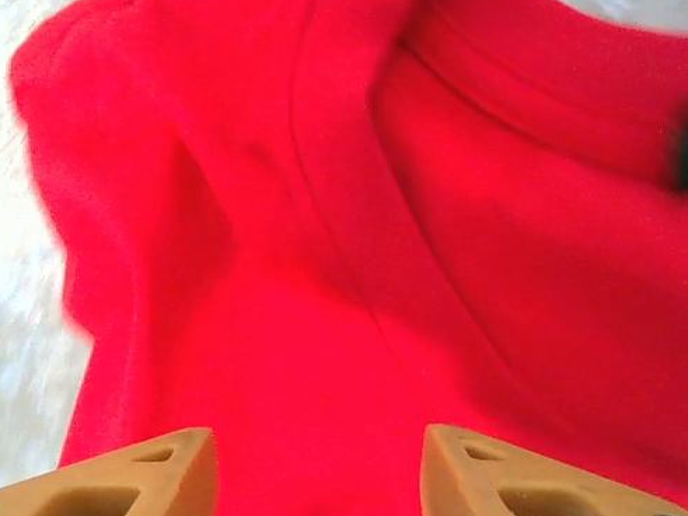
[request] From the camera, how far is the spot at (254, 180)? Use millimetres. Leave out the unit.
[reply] 133
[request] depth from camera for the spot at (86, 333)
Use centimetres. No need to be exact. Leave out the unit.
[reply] 16
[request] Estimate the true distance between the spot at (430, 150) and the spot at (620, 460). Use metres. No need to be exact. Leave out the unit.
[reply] 0.08
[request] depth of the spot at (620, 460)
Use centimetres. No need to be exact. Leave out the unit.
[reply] 13
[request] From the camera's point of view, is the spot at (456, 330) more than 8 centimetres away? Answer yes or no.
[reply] yes
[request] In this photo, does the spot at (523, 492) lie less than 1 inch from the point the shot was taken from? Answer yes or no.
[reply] no
